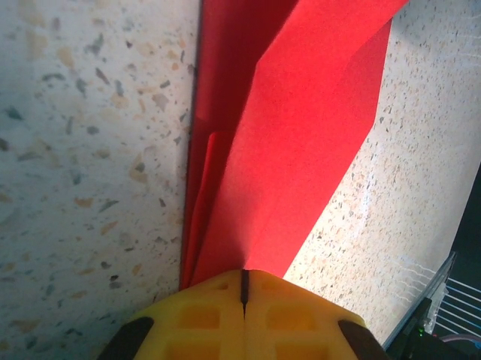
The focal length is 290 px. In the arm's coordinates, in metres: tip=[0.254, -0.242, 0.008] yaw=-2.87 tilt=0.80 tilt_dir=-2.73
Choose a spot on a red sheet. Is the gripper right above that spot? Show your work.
Red sheet: at (291, 73)
Where the gripper would land: (238, 282)
Offset right in the image ~ 0.020 m
Offset up in the image ~ 0.064 m
Image right, in the arm's axes = (cos(yaw), sin(yaw)) = (cos(-2.87), sin(-2.87)) = (-0.963, -0.268)
Image up, in the arm's axes = (-sin(yaw), cos(yaw)) = (0.268, -0.963)
Move = offset right * image right + offset up * image up = 0.020 * (-0.963, -0.268) + 0.064 * (0.268, -0.963) = (-0.002, -0.067) m
Target = tip + move = (0.254, -0.242) + (-0.002, -0.067) = (0.252, -0.309) m
Length of the move = sqrt((-0.002)**2 + (-0.067)**2) = 0.067 m
Lined up (within 0.02 m)? 0.067 >= 0.02, so no
